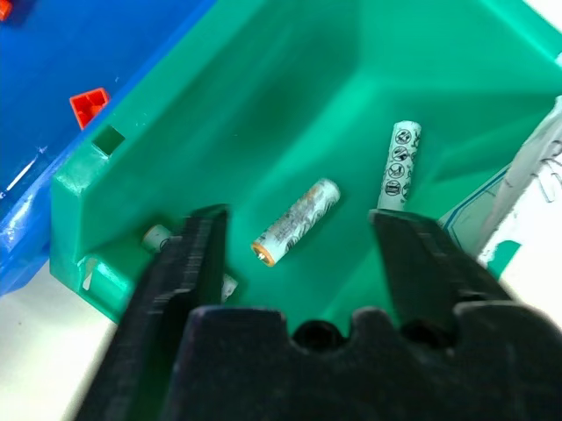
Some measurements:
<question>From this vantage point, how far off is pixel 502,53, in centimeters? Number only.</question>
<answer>11.8</answer>
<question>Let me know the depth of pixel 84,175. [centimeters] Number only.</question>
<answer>9.5</answer>
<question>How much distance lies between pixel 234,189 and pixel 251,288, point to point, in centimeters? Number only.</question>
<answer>5.3</answer>
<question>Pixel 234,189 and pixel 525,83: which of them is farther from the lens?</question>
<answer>pixel 234,189</answer>
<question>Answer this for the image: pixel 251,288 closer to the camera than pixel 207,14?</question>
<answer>No.</answer>
